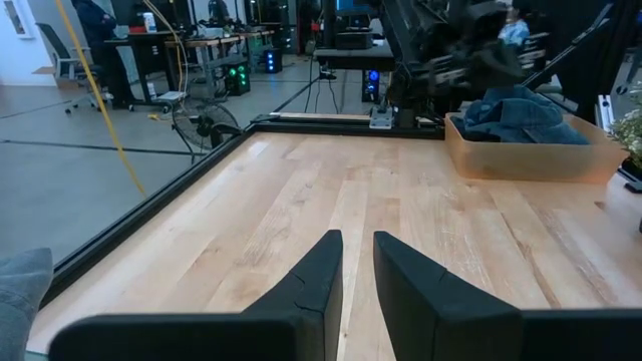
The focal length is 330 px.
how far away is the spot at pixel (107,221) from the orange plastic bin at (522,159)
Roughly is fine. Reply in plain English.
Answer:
Approximately 7 feet.
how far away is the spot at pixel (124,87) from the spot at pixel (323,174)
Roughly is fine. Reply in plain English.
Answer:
Approximately 15 feet.
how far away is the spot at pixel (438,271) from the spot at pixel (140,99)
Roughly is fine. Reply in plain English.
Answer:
Approximately 17 feet.
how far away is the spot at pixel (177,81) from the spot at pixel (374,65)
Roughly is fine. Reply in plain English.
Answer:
Approximately 14 feet.
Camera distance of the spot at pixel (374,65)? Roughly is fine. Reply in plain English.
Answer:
4 feet from the camera.
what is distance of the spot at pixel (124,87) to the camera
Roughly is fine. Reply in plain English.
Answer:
Around 14 feet.
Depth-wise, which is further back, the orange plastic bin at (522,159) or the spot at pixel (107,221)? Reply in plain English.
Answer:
The spot at pixel (107,221) is the more distant one.
